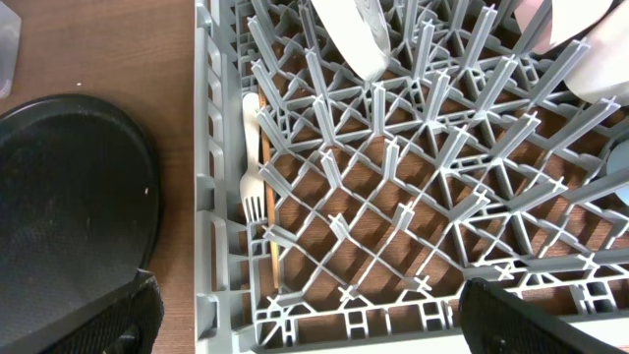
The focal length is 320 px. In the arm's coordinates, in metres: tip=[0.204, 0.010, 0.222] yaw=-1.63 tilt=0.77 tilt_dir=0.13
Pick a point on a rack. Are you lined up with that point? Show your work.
Rack: at (205, 147)
Spot straight below the gripper: (353, 288)
Offset right in the image ≈ -0.120 m
Offset up in the image ≈ 0.115 m
Image right, in the arm's axes = (cos(yaw), sin(yaw)) = (cos(-1.63), sin(-1.63)) = (-0.059, -0.998)
Image up, in the arm's axes = (-sin(yaw), cos(yaw)) = (0.998, -0.059)
Move = offset right · image right + offset up · image up = -0.120 · (-0.059, -0.998) + 0.115 · (0.998, -0.059) = (0.122, 0.113) m
Target = tip + move = (0.204, 0.010) + (0.122, 0.113) = (0.326, 0.123) m
Distance to move = √(0.122² + 0.113²) = 0.166 m
Lined up (within 0.02 m)? 0.166 ≥ 0.02, so no
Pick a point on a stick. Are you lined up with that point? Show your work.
Stick: at (269, 197)
Spot straight below the gripper: (353, 288)
Offset right in the image ≈ -0.083 m
Offset up in the image ≈ 0.089 m
Image right, in the arm's axes = (cos(yaw), sin(yaw)) = (cos(-1.63), sin(-1.63)) = (-0.059, -0.998)
Image up, in the arm's axes = (-sin(yaw), cos(yaw)) = (0.998, -0.059)
Move = offset right · image right + offset up · image up = -0.083 · (-0.059, -0.998) + 0.089 · (0.998, -0.059) = (0.094, 0.078) m
Target = tip + move = (0.204, 0.010) + (0.094, 0.078) = (0.298, 0.088) m
Distance to move = √(0.094² + 0.078²) = 0.122 m
Lined up (within 0.02 m)? 0.122 ≥ 0.02, so no
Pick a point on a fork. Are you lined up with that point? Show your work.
Fork: at (254, 156)
Spot straight below the gripper: (353, 288)
Offset right in the image ≈ -0.102 m
Offset up in the image ≈ 0.134 m
Image right, in the arm's axes = (cos(yaw), sin(yaw)) = (cos(-1.63), sin(-1.63)) = (-0.059, -0.998)
Image up, in the arm's axes = (-sin(yaw), cos(yaw)) = (0.998, -0.059)
Move = offset right · image right + offset up · image up = -0.102 · (-0.059, -0.998) + 0.134 · (0.998, -0.059) = (0.140, 0.094) m
Target = tip + move = (0.204, 0.010) + (0.140, 0.094) = (0.344, 0.104) m
Distance to move = √(0.140² + 0.094²) = 0.169 m
Lined up (within 0.02 m)? 0.169 ≥ 0.02, so no
